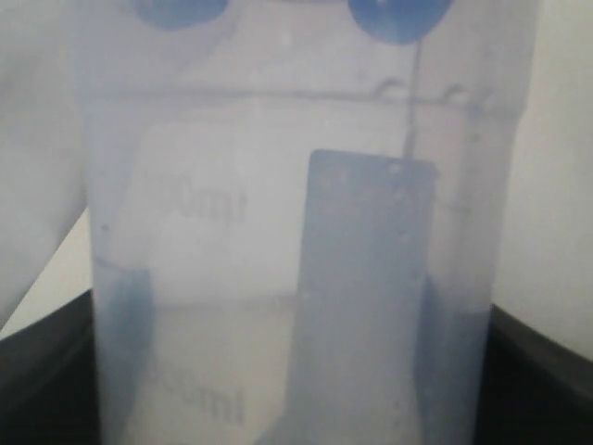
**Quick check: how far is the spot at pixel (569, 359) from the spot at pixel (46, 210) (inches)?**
About 17.5 inches.

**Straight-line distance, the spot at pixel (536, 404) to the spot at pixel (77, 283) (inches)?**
About 13.7 inches.

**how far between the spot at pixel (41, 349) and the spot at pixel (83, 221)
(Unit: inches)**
About 15.4 inches.

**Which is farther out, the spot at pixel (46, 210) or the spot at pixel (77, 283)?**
The spot at pixel (46, 210).

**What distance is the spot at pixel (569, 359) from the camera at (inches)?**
About 3.0 inches.

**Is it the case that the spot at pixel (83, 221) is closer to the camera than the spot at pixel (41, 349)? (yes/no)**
No.

